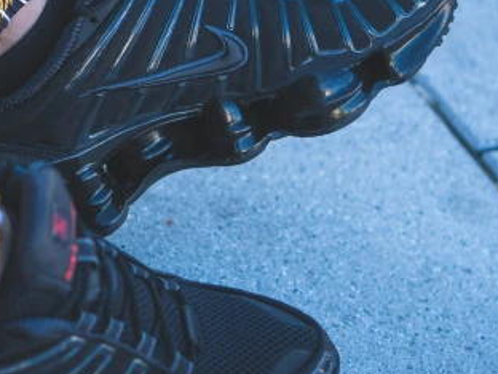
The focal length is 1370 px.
* **the black rubber sole near 243,127 depth:** 71.9 cm.
